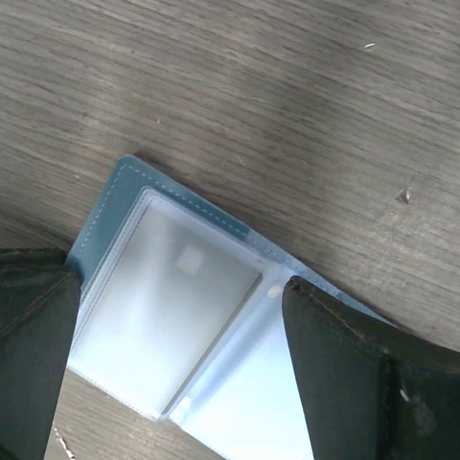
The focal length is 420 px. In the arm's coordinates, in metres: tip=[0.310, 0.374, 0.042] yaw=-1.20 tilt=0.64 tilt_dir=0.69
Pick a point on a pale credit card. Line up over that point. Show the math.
Pale credit card: at (168, 292)
Spot straight below the gripper: (187, 269)
Error right in the image ≈ -0.008 m
Error up in the image ≈ -0.010 m
Image right, in the arm's axes = (cos(yaw), sin(yaw)) = (cos(-1.20), sin(-1.20)) = (0.362, -0.932)
Image up, in the arm's axes = (-sin(yaw), cos(yaw)) = (0.932, 0.362)
Move = error right × image right + error up × image up = -0.008 × (0.362, -0.932) + (-0.010) × (0.932, 0.362) = (-0.012, 0.004) m
Target = tip + move = (0.310, 0.374) + (-0.012, 0.004) = (0.298, 0.378) m
Length of the move = √((-0.012)² + 0.004²) = 0.013 m
Lined up before the move (within 0.02 m)? 0.013 < 0.02, so yes
